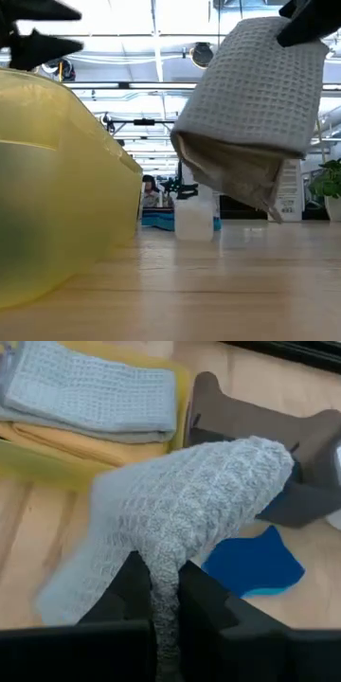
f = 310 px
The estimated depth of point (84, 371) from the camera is thirty-three centimetres.
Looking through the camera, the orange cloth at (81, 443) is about thirty-one centimetres away.
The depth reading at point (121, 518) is eleven centimetres.
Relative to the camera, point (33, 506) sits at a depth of thirty-one centimetres.
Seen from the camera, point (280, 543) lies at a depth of thirty-six centimetres.
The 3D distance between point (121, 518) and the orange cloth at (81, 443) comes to twenty-three centimetres.
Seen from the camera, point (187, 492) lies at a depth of ten centimetres.
